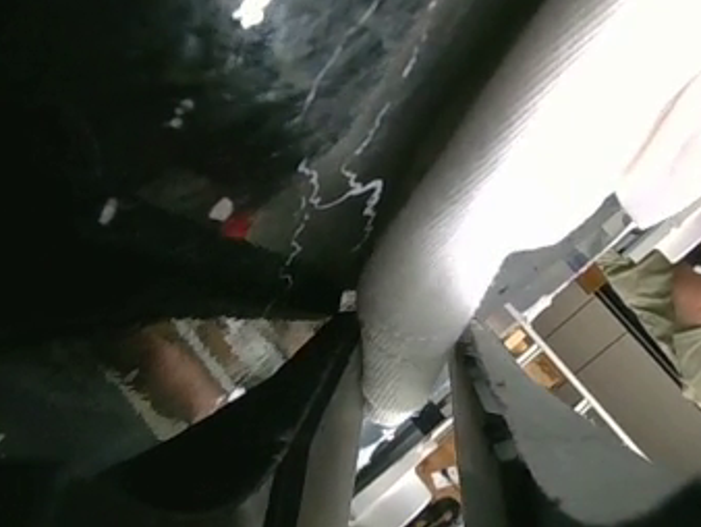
closest to cam between pixel x=243, y=133 and pixel x=565, y=380?
pixel x=243, y=133
Using depth, how far is pixel x=332, y=279 from pixel x=372, y=262?
About 0.014m apart.
Pick the nearer of pixel x=218, y=152 and pixel x=372, y=262.
Pixel x=218, y=152 is nearer.
If I'm looking through this camera, how far away is pixel x=92, y=488?
That's 0.036m.
How much distance separates the camera from pixel x=332, y=279?
Estimated at 0.122m.
